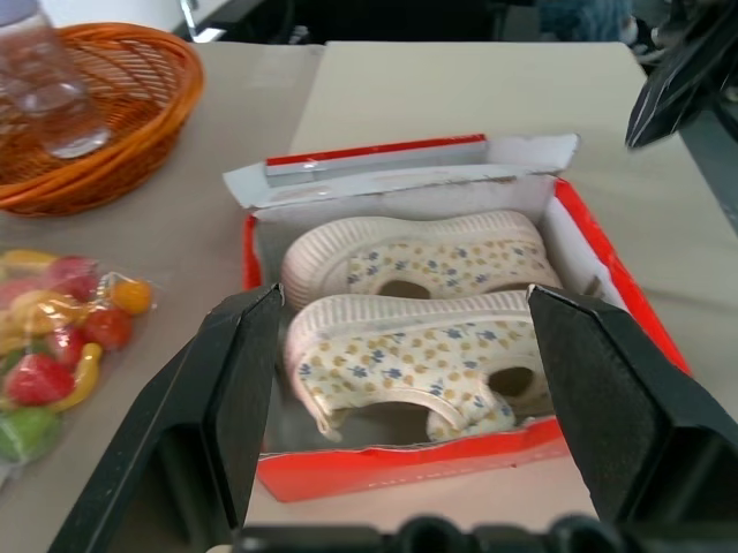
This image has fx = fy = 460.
Estimate the true distance between pixel (555,398) and pixel (386,362). Report lengths in cm. -> 11.8 centimetres
At what distance from the camera does pixel (555,398) appear? Report lengths in cm. -> 9.0 centimetres
More than 20 centimetres between the camera and pixel (168,44)? Yes or no? -> Yes
Which is the more faraway one, pixel (34,213) or pixel (386,362)? -> Pixel (34,213)
is pixel (95,121) further away than 20 centimetres from cam
Yes or no? -> Yes
What's the range from the camera to pixel (483,295)? Report lengths in cm. -> 22.4 centimetres
What depth would a depth sensor at the camera report for pixel (345,361)? Report lengths in cm. -> 20.5 centimetres
